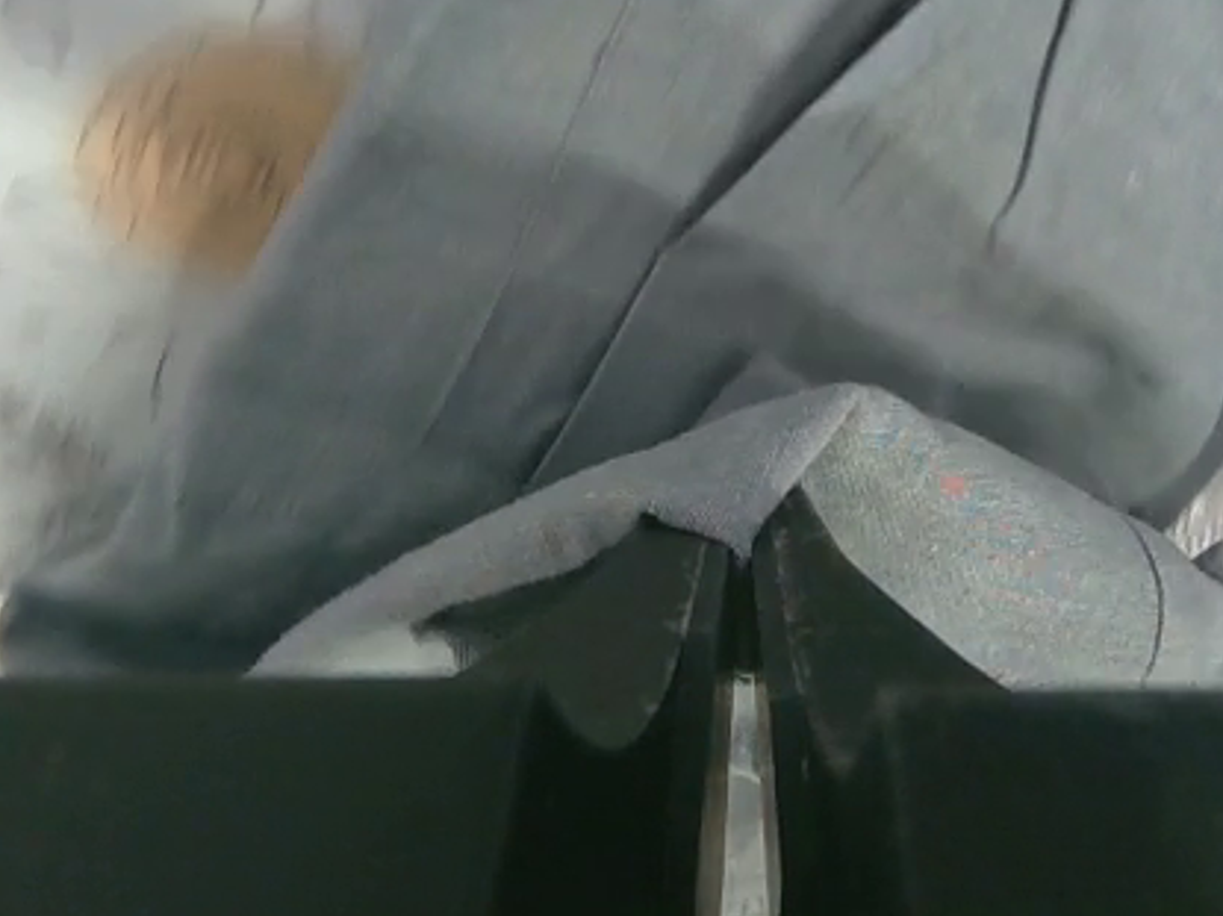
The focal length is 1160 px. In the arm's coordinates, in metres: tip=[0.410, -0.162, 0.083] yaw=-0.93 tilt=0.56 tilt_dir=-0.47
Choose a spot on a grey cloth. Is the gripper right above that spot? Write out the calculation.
Grey cloth: at (973, 25)
Going straight down, the gripper lands at: (565, 264)
Gap right in the image ≈ 0.074 m
Gap up in the image ≈ 0.029 m
Image right, in the arm's axes = (cos(yaw), sin(yaw)) = (cos(-0.93), sin(-0.93)) = (0.598, -0.802)
Image up, in the arm's axes = (-sin(yaw), cos(yaw)) = (0.802, 0.598)
Move = gap right × image right + gap up × image up = 0.074 × (0.598, -0.802) + 0.029 × (0.802, 0.598) = (0.068, -0.042) m
New position = tip + move = (0.410, -0.162) + (0.068, -0.042) = (0.478, -0.204) m
Length of the move = √(0.068² + (-0.042)²) = 0.080 m
Lined up (within 0.02 m)? 0.080 ≥ 0.02, so no
